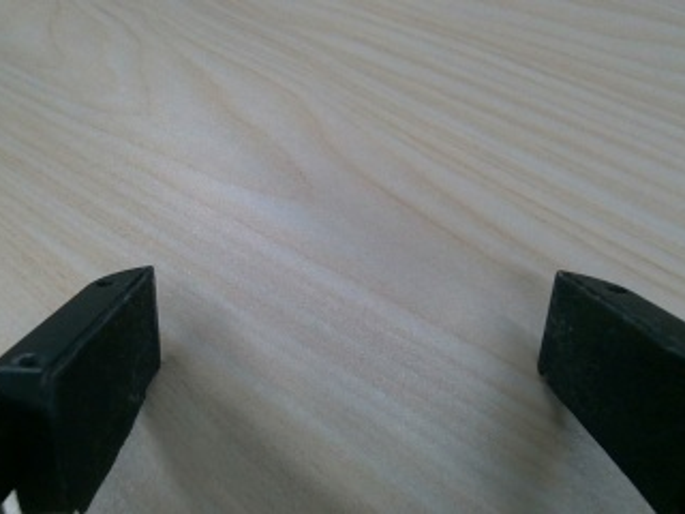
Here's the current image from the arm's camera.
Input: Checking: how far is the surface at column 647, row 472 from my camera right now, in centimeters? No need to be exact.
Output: 7 centimeters
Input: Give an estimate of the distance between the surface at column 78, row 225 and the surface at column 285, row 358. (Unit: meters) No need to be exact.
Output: 0.06 meters
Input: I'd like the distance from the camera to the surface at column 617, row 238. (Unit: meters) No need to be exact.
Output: 0.12 meters
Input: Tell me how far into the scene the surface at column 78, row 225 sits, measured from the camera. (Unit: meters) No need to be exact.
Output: 0.11 meters
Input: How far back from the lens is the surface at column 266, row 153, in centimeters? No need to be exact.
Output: 13 centimeters
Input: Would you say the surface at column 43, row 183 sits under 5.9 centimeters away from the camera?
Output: No
